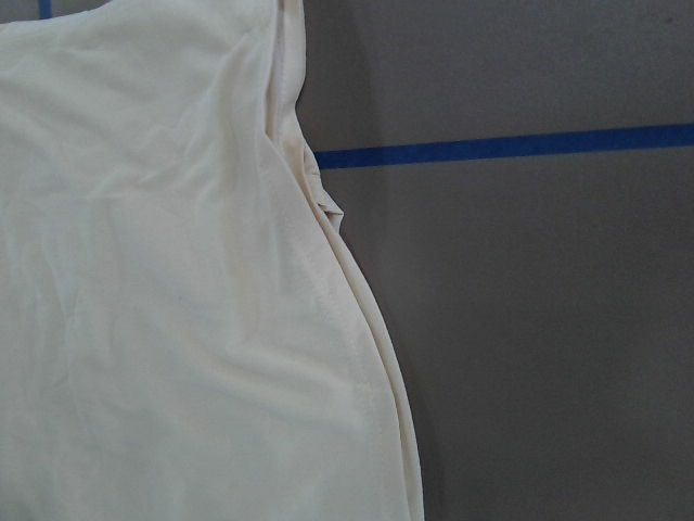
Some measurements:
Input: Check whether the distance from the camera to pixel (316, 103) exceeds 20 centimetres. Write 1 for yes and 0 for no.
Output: 1
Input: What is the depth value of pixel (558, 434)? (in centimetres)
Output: Around 25.2 centimetres.
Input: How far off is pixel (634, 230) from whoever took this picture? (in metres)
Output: Looks like 0.236 metres.
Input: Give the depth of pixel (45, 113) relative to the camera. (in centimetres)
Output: About 32.7 centimetres.
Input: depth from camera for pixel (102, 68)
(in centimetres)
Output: It's 31.6 centimetres away.
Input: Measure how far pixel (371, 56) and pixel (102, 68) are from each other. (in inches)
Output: It comes to 6.9 inches.
